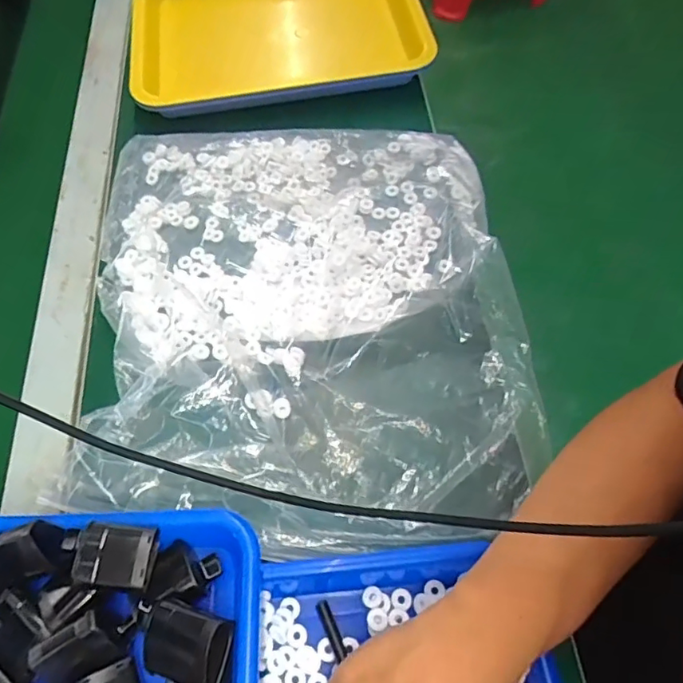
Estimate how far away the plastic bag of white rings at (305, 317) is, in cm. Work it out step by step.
Opposite edges: (69, 455), (550, 451)
Real size ≈ 40.8 cm
Apparent size = √((550 - 69)² + (455 - 451)²) = 481 px
Focal length ≈ 530 px
Distance = focal length · real size / apparent size = 530 · 40.8 / 481 = 45.0 cm
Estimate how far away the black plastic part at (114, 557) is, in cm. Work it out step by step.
Opposite edges: (73, 557), (155, 557)
Real size ≈ 4.9 cm
Apparent size = 155 - 73 = 82 px
Distance = focal length · real size / apparent size = 530 · 4.9 / 82 = 31.7 cm
